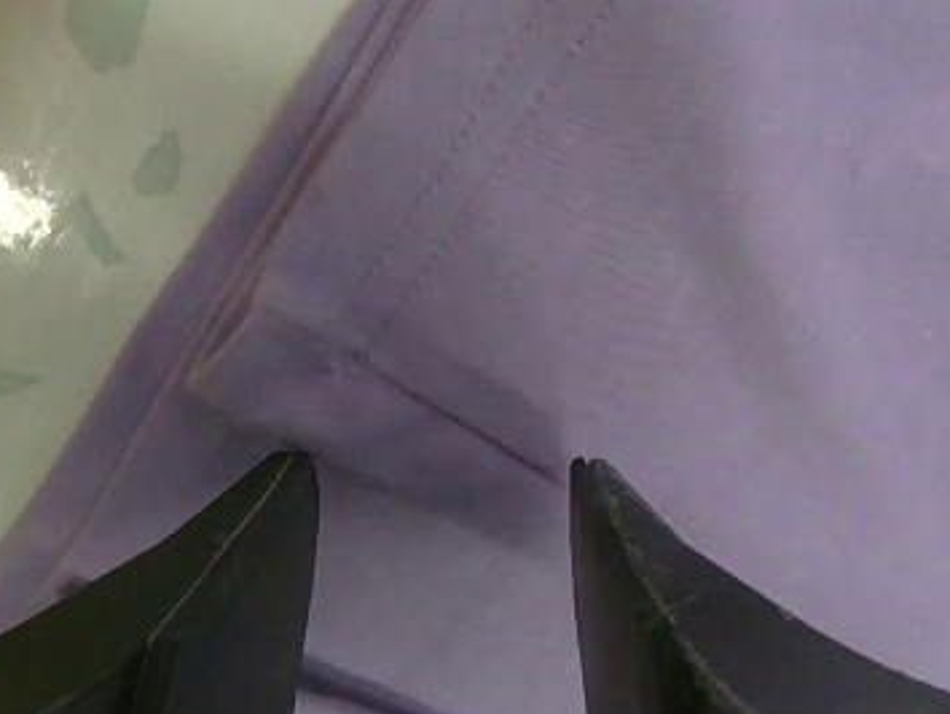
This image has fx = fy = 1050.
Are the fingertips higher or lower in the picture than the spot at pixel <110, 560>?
higher
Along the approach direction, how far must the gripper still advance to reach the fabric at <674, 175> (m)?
0.036 meters
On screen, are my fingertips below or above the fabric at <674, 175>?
below
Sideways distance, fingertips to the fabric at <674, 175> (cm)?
3.5 centimeters right
